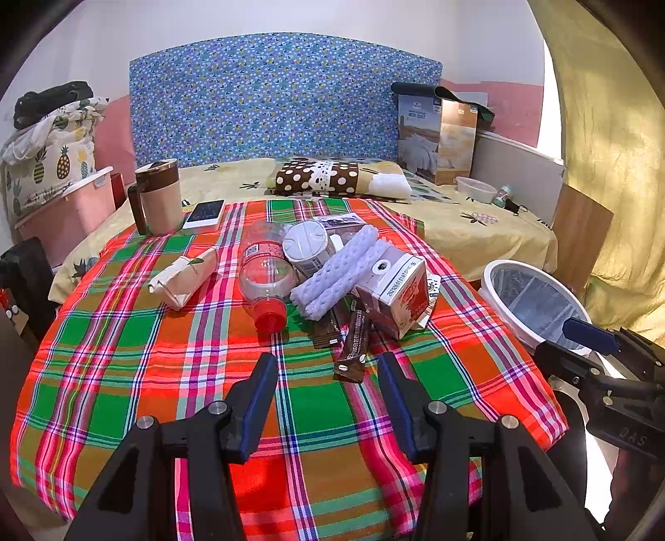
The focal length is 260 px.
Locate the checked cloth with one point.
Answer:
[124,374]

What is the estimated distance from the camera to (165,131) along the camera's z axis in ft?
3.294

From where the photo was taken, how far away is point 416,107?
3.519ft

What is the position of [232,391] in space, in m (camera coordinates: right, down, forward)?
(-0.036, 0.037, 0.086)

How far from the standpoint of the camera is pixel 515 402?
0.176 metres

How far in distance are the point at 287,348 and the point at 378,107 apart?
5.199 ft

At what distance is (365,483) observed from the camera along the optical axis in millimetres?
127

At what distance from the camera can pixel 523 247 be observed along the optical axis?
0.771m

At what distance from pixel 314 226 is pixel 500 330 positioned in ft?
0.788

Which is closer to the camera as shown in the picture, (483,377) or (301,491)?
(301,491)

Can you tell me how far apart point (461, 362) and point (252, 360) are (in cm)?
19.3

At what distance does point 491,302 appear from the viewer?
0.301 metres

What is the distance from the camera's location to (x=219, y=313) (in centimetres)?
25.3

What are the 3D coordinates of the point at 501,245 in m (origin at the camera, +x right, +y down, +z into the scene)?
(0.609, -0.165, 0.753)

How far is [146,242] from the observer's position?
36.4cm

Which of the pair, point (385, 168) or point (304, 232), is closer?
point (304, 232)

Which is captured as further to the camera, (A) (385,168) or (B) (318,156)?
(B) (318,156)

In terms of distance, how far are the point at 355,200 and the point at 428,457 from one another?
21.01 inches
